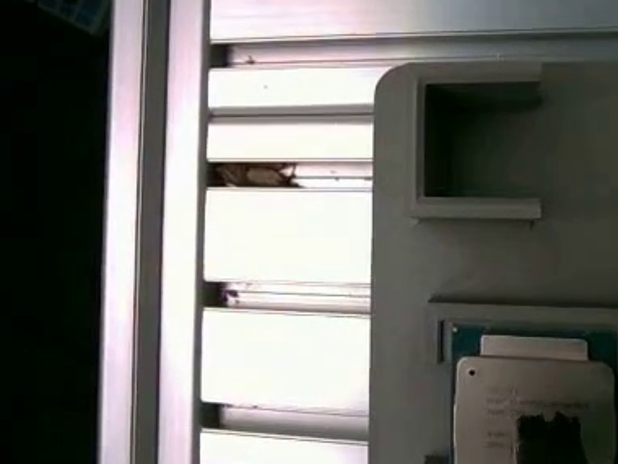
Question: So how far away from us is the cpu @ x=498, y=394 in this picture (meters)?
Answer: About 0.168 m

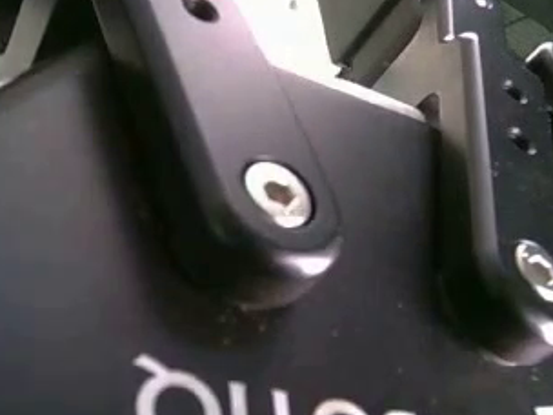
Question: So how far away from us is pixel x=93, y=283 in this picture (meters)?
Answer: About 0.067 m

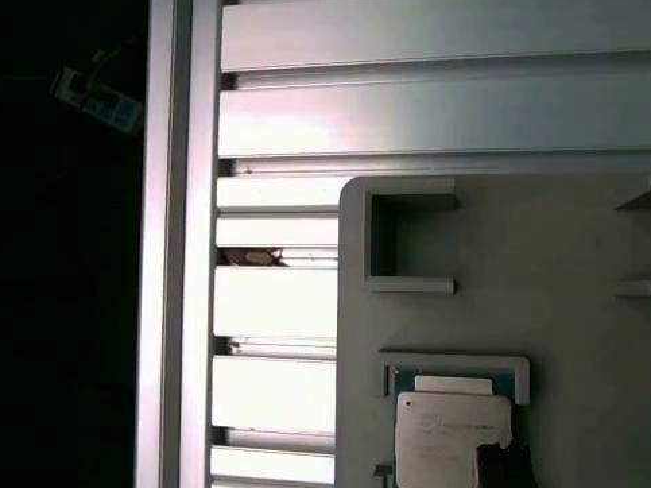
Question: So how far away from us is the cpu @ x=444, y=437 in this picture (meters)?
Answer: About 0.186 m

